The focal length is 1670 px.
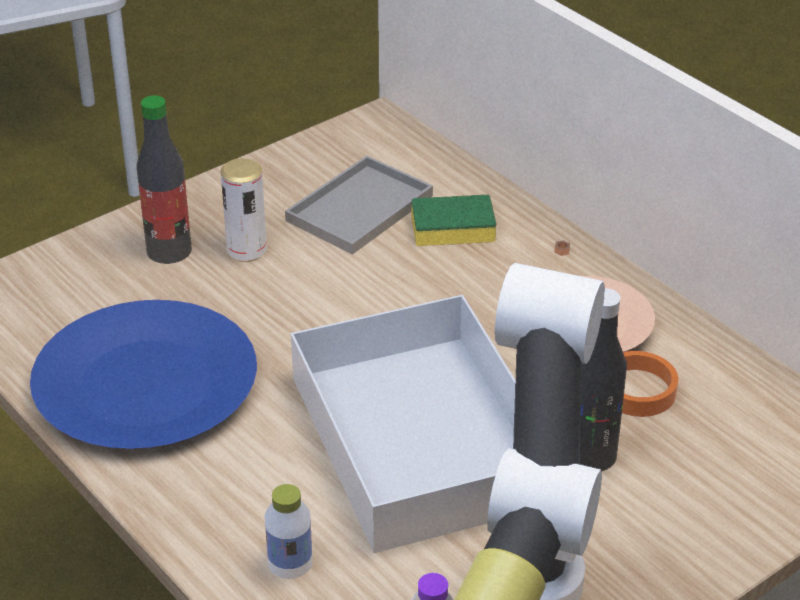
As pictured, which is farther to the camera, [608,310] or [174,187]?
[174,187]

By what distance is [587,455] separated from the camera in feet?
6.177

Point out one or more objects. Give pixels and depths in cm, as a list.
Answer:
- bottle (162, 188): 212.7 cm

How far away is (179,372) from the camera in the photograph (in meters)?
2.027

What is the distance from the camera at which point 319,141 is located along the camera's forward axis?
2429 millimetres

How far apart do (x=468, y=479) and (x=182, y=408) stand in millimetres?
354

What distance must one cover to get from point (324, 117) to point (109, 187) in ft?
1.698

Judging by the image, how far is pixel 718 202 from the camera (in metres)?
2.023

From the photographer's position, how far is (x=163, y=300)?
2.104 m

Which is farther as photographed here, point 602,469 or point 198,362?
point 198,362

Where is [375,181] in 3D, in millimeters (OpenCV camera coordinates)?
(-34, -166, 2345)

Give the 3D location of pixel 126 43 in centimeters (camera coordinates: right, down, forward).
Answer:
(-64.9, -60.9, 397.0)

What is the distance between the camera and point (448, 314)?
204.5 cm

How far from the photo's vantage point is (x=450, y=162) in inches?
93.97

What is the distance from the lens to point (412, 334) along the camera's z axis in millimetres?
2044

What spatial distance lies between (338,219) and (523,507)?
36.45 inches

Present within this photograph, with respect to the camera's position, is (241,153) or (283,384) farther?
(241,153)

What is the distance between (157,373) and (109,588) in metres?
0.737
